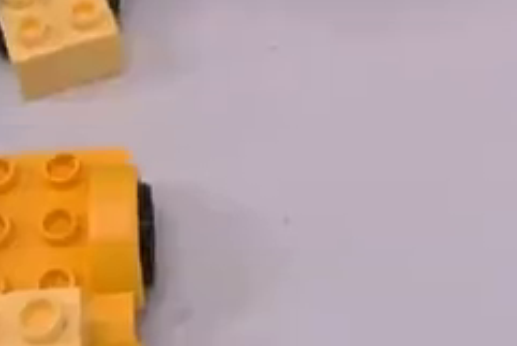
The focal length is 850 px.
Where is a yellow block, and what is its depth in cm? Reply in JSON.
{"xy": [54, 13], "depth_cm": 25.3}
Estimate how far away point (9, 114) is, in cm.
25.2
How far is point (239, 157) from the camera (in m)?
0.250
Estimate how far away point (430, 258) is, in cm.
23.4
